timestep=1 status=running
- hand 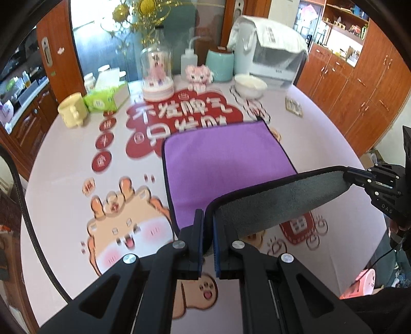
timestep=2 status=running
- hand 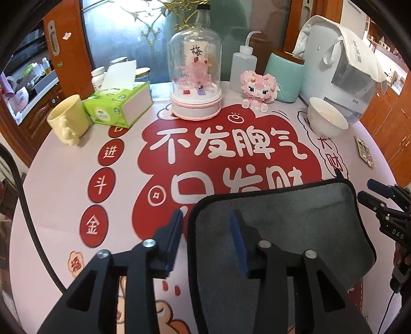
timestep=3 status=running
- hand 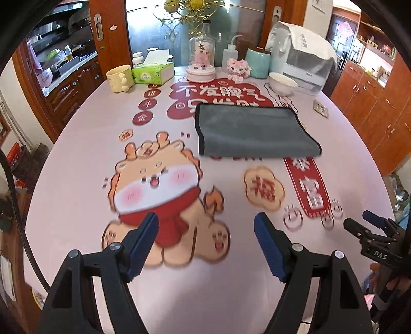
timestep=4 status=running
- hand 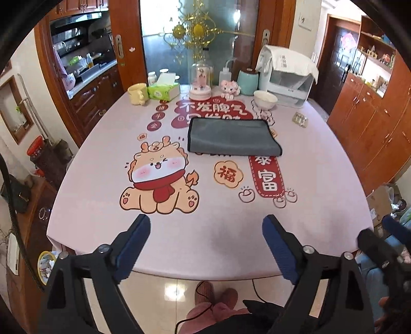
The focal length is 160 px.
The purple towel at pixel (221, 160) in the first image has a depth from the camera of 33.1 cm.
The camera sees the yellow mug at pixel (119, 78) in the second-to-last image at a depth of 40.1 cm.
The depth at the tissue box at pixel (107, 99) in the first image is 36.7 cm.
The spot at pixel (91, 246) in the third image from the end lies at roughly 15.9 cm from the camera.
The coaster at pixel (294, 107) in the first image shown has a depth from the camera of 50.2 cm.
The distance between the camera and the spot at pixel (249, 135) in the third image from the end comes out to 27.9 cm.
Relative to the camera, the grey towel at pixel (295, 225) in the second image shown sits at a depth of 17.5 cm.
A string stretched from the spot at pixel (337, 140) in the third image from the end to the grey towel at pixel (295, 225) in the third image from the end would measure 29.8 cm.
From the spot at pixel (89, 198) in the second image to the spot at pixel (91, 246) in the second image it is 7.6 cm.
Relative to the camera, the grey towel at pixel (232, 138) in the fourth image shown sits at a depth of 50.0 cm.
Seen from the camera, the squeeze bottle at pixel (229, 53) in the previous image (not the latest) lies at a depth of 49.2 cm.
